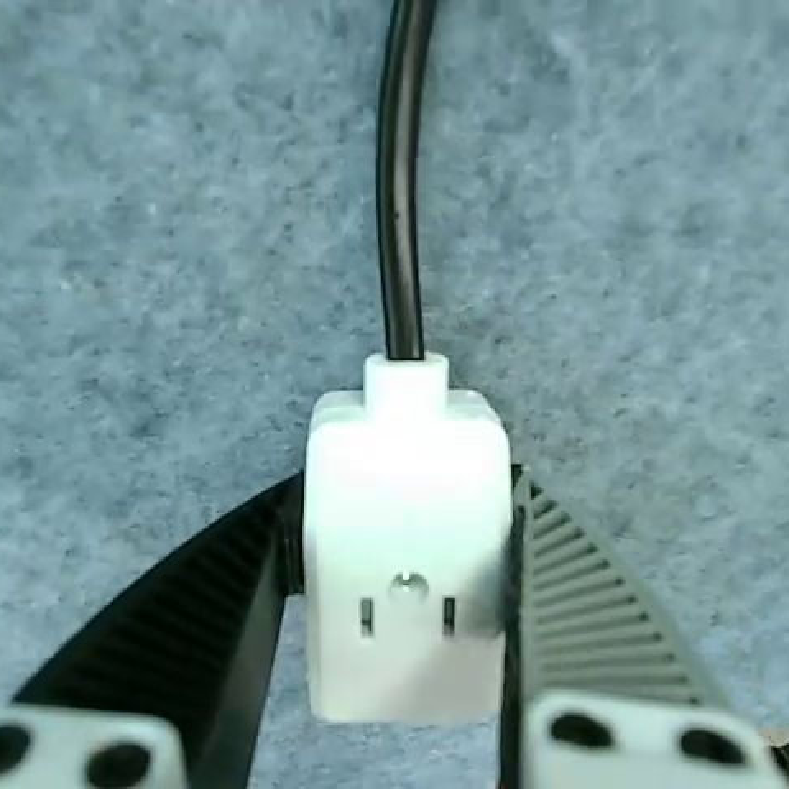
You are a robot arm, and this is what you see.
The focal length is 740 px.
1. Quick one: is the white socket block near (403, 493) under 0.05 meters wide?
yes
